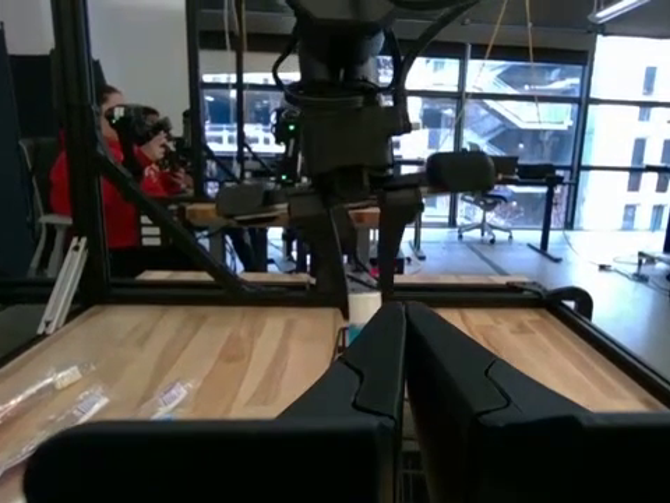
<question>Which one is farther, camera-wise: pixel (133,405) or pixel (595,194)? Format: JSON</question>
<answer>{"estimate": "pixel (595,194)"}</answer>
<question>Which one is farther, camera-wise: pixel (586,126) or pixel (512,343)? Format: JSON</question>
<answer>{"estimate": "pixel (586,126)"}</answer>
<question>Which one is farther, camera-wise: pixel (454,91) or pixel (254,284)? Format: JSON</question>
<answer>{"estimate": "pixel (454,91)"}</answer>
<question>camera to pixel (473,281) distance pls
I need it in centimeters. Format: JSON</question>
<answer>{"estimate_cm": 81.2}</answer>
